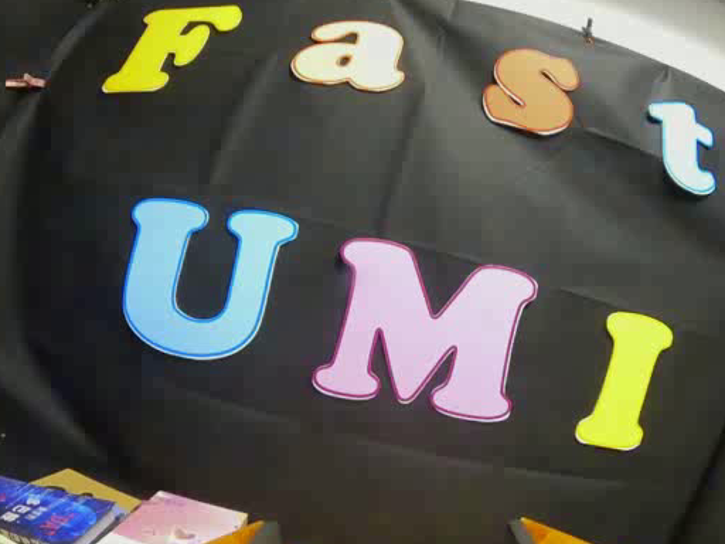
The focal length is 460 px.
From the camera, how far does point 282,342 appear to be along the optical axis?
32.02 inches

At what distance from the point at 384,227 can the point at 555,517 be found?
2.338 ft

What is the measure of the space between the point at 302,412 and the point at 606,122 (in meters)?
0.918

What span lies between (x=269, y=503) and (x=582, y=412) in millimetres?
623

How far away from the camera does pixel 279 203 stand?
86.7 centimetres

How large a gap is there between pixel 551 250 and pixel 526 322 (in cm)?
16.4

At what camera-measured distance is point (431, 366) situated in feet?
2.574

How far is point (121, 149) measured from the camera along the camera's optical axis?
937mm

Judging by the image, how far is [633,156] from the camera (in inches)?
33.24

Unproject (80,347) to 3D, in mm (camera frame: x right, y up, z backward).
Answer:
(-612, -159, -858)

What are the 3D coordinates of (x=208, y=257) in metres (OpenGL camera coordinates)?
(-0.293, 0.039, -0.858)

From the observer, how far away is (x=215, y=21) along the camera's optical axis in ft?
3.289

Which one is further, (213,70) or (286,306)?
(213,70)

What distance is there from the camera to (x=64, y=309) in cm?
88.0

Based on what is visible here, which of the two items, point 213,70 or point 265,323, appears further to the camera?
point 213,70

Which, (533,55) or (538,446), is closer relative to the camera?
(538,446)

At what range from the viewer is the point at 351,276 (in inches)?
32.50

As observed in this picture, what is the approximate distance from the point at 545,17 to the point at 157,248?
1.104m

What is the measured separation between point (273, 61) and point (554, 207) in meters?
0.702

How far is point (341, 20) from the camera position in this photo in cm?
96.0

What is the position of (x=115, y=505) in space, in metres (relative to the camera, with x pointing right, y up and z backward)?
(-0.412, -0.403, -0.580)
